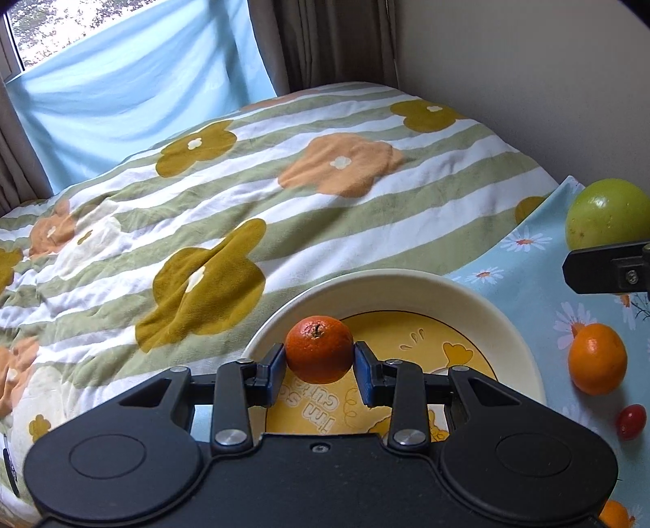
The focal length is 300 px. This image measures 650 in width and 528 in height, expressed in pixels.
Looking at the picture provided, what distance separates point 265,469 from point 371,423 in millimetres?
143

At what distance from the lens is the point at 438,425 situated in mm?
166

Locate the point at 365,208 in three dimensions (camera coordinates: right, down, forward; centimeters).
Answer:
(8.7, -13.9, 56.2)

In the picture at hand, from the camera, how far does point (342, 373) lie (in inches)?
5.57

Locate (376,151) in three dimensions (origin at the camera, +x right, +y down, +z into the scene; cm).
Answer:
(13.4, -30.8, 66.4)

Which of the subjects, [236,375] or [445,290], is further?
[445,290]

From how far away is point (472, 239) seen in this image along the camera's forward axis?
0.477m

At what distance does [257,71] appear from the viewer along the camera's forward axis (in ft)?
3.538

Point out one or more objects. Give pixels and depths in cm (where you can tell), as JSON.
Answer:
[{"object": "small tangerine", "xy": [319, 349], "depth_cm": 13.4}, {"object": "cherry tomato", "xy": [631, 421]}, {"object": "striped flower blanket", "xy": [244, 195], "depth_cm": 63.6}, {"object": "apple", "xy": [605, 213]}, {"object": "daisy cloth", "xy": [528, 260], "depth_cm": 24.3}]

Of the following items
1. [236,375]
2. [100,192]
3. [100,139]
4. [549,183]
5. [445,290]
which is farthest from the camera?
[100,139]

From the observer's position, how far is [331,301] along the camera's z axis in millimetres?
212

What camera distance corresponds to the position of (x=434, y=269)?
463mm

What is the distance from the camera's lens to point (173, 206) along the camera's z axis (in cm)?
65.7

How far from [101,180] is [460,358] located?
1.078 meters

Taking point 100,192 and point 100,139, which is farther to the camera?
point 100,139

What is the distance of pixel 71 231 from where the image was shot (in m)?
0.684

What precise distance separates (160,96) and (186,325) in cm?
110.6

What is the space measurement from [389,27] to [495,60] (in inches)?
20.55
